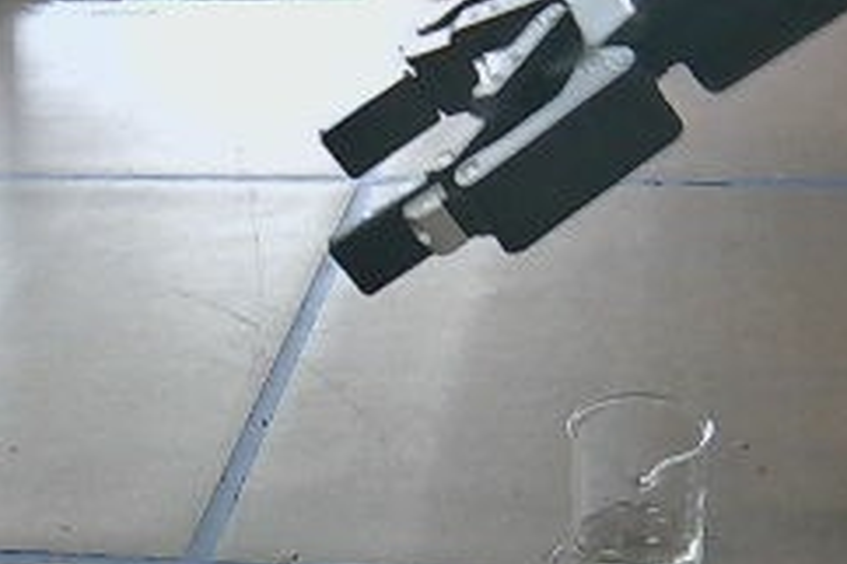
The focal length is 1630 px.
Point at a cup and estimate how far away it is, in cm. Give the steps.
Pixel: (635, 551)
Edge pixels: (571, 493), (701, 500)
Span in pixels = √((701 − 571)² + (500 − 493)²) = 130 px
True span ≈ 4.5 cm
Depth = focal length × true span / span in pixels = 1630 × 4.5 / 130 = 56.4 cm
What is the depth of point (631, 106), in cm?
43.4
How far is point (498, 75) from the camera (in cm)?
48.3
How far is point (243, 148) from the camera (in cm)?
101.2
